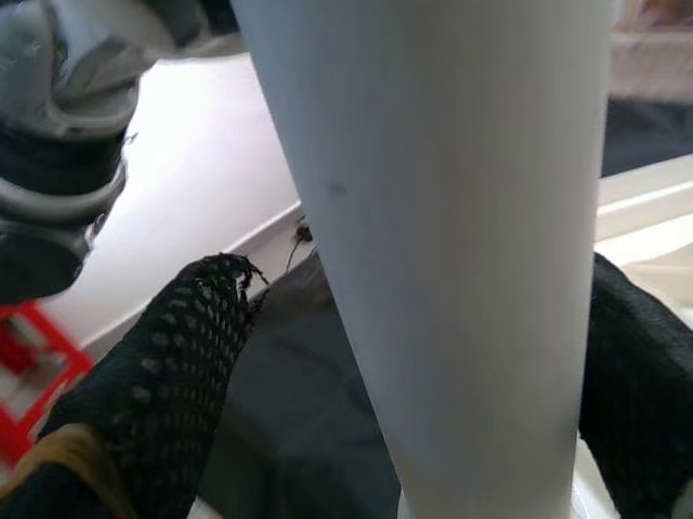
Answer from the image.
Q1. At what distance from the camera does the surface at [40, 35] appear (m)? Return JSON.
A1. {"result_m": 0.149}

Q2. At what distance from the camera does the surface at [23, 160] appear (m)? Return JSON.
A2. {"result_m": 0.187}

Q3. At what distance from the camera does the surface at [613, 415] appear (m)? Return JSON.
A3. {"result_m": 0.065}

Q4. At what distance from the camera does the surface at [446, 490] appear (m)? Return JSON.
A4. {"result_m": 0.072}

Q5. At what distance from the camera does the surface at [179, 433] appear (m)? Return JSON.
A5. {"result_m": 0.062}

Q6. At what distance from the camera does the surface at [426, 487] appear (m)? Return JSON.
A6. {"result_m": 0.074}

